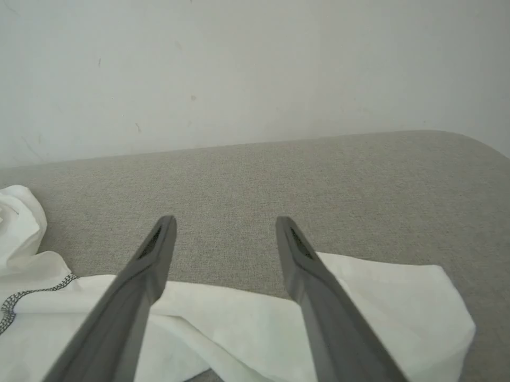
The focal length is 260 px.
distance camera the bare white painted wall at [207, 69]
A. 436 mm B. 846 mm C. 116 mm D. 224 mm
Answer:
A
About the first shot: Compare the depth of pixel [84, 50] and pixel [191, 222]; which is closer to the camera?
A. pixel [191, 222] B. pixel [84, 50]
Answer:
A
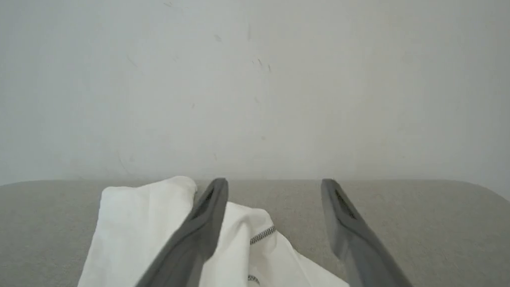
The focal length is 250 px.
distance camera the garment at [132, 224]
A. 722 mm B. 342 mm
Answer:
B
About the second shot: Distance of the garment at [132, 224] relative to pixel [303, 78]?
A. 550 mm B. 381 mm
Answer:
B
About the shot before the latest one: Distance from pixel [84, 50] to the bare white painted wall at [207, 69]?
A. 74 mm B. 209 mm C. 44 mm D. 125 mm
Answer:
B
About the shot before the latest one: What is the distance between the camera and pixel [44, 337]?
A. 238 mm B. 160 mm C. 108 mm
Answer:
B
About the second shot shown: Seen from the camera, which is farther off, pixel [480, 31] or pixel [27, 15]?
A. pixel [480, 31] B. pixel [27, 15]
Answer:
B
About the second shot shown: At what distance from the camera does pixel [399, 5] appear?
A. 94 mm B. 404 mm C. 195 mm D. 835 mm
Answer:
B
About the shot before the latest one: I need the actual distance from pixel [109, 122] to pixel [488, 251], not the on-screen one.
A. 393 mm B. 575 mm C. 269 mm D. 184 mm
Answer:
B
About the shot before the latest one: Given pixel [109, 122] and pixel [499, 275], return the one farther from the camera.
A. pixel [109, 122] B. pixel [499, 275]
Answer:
A
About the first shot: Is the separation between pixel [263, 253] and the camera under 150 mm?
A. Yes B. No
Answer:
B
